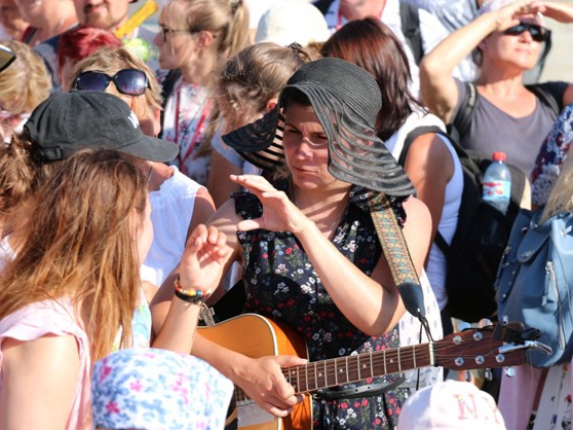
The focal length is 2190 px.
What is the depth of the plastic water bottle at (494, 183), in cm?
977.3
